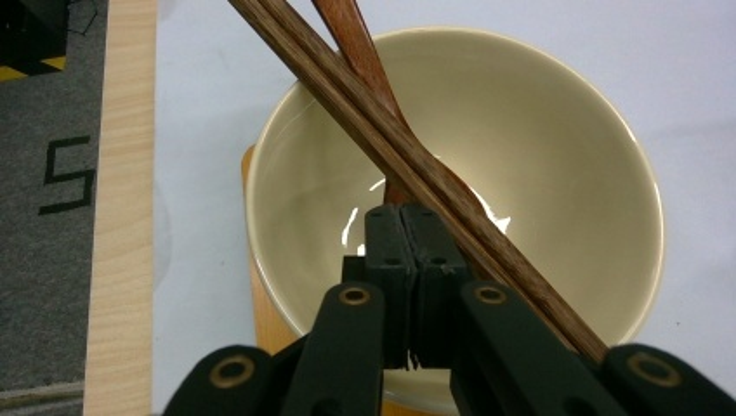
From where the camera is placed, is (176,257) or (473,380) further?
(176,257)

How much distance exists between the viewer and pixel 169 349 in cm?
15.9

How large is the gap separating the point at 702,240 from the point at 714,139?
0.059m

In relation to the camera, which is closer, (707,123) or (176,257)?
(176,257)

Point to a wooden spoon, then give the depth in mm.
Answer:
(351, 40), 120 mm

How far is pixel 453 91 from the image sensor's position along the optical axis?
14.7cm

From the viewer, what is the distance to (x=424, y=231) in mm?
90

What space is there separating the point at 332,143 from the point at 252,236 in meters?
0.055

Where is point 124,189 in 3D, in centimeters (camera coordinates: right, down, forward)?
(-13.4, -1.1, 20.7)

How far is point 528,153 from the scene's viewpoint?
0.149 metres

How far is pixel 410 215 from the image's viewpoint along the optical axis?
0.321 feet

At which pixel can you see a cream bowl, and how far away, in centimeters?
[556, 156], 14.0 centimeters

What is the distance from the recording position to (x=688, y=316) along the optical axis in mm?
163

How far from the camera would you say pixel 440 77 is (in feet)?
0.467

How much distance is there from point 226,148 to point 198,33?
0.082 meters

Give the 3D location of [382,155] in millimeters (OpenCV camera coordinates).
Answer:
(4, -14, 98)

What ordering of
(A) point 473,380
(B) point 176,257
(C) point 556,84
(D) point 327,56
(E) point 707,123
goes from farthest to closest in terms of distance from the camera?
(E) point 707,123 → (B) point 176,257 → (C) point 556,84 → (D) point 327,56 → (A) point 473,380

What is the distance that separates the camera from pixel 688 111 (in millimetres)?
201

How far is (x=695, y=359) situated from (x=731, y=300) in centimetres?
3.4
